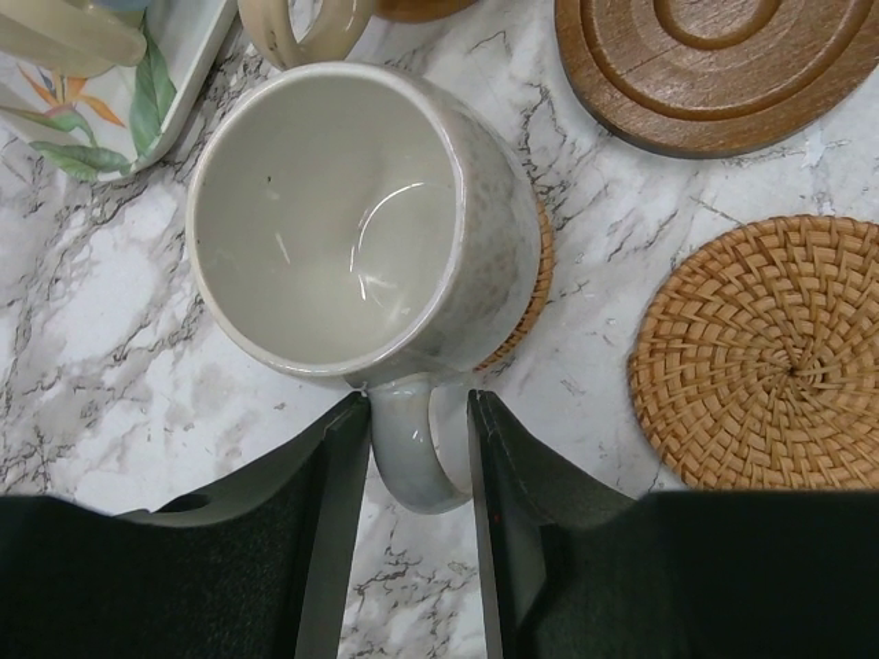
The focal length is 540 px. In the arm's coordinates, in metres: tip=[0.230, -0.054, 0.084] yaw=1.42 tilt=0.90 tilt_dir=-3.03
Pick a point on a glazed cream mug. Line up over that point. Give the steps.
Glazed cream mug: at (364, 232)
Going straight down, the gripper lands at: (418, 403)
Error right in the image ≈ -0.033 m
Error up in the image ≈ 0.055 m
Image right, in the arm's axes = (cos(yaw), sin(yaw)) = (cos(1.42), sin(1.42)) = (0.150, 0.989)
Image up, in the arm's axes = (-sin(yaw), cos(yaw)) = (-0.989, 0.150)
Move = error right × image right + error up × image up = -0.033 × (0.150, 0.989) + 0.055 × (-0.989, 0.150) = (-0.059, -0.024) m
Goal = tip + move = (0.230, -0.054) + (-0.059, -0.024) = (0.171, -0.078) m
Distance to move = √((-0.059)² + (-0.024)²) = 0.064 m
Lined up already (within 0.02 m)? 0.064 ≥ 0.02, so no
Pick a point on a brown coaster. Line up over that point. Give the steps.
Brown coaster: at (756, 360)
Going straight down, the gripper lands at: (418, 403)
Error right in the image ≈ 0.099 m
Error up in the image ≈ 0.009 m
Image right, in the arm's axes = (cos(yaw), sin(yaw)) = (cos(1.42), sin(1.42)) = (0.150, 0.989)
Image up, in the arm's axes = (-sin(yaw), cos(yaw)) = (-0.989, 0.150)
Move = error right × image right + error up × image up = 0.099 × (0.150, 0.989) + 0.009 × (-0.989, 0.150) = (0.006, 0.099) m
Goal = tip + move = (0.230, -0.054) + (0.006, 0.099) = (0.236, 0.045) m
Distance to move = √(0.006² + 0.099²) = 0.099 m
Lined up already (within 0.02 m)? 0.099 ≥ 0.02, so no
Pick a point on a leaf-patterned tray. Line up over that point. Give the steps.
Leaf-patterned tray: at (105, 126)
Going straight down, the gripper lands at: (418, 403)
Error right in the image ≈ -0.185 m
Error up in the image ≈ 0.122 m
Image right, in the arm's axes = (cos(yaw), sin(yaw)) = (cos(1.42), sin(1.42)) = (0.150, 0.989)
Image up, in the arm's axes = (-sin(yaw), cos(yaw)) = (-0.989, 0.150)
Move = error right × image right + error up × image up = -0.185 × (0.150, 0.989) + 0.122 × (-0.989, 0.150) = (-0.148, -0.165) m
Goal = tip + move = (0.230, -0.054) + (-0.148, -0.165) = (0.082, -0.219) m
Distance to move = √((-0.148)² + (-0.165)²) = 0.222 m
Lined up already (within 0.02 m)? 0.222 ≥ 0.02, so no
